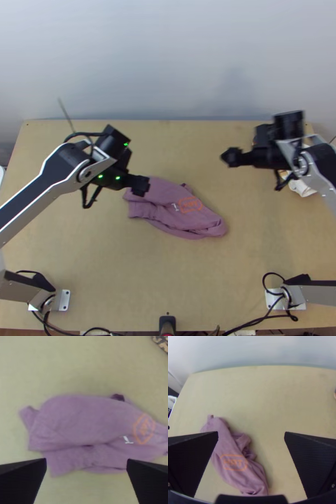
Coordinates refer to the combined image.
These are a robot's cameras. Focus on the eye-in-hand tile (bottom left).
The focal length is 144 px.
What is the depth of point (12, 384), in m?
0.292
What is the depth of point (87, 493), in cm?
29.3
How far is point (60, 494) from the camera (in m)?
0.279
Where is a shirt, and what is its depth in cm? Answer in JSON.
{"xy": [83, 419], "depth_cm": 27.1}
